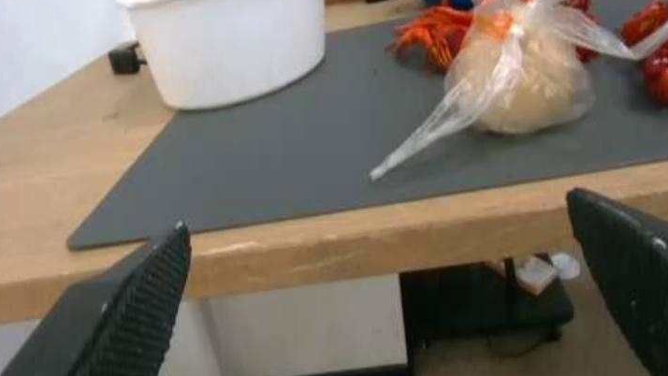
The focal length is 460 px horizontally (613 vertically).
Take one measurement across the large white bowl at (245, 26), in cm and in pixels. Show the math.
Physical size ≈ 18.5 cm
Edges: (143, 52), (324, 7)
Apparent size = √((324 - 143)² + (52 - 7)²) = 187 px
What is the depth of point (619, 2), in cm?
47.2
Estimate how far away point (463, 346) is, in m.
1.214
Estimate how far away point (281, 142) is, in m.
0.356
